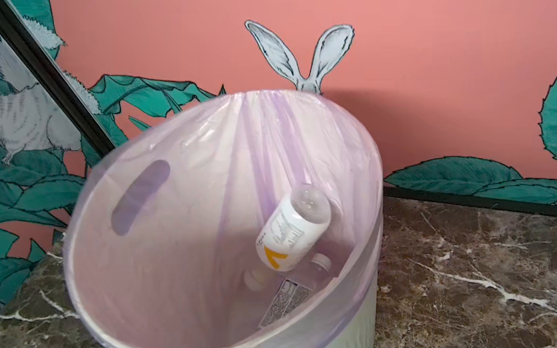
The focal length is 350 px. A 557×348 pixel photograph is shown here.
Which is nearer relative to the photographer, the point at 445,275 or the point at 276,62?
the point at 445,275

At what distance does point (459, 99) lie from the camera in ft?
1.621

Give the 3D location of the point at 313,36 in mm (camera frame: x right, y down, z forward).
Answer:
(54, -188, 521)

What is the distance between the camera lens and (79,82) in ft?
2.605

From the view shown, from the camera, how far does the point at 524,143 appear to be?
49.6cm

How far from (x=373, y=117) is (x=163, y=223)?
0.357 metres

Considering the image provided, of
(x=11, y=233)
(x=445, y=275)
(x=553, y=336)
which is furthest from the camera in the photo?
(x=11, y=233)

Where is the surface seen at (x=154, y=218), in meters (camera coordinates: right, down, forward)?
(-0.129, 0.046, 0.399)

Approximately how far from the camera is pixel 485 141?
20.50 inches

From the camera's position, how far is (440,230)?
548mm

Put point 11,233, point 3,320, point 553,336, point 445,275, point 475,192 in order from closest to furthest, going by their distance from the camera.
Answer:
point 553,336 → point 445,275 → point 475,192 → point 3,320 → point 11,233

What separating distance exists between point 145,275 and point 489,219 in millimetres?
506

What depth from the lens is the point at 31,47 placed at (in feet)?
2.462

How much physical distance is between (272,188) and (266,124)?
0.097m

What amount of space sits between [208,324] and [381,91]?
15.80 inches

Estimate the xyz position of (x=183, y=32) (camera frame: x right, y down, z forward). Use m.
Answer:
(-0.149, -0.214, 0.608)

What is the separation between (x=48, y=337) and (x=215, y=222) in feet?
1.247

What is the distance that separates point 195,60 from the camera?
25.17 inches

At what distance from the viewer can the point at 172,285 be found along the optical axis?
0.418 meters

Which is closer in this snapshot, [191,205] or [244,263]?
[191,205]

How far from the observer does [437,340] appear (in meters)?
0.446

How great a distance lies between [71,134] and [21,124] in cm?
10.0

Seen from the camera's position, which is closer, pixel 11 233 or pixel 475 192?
pixel 475 192
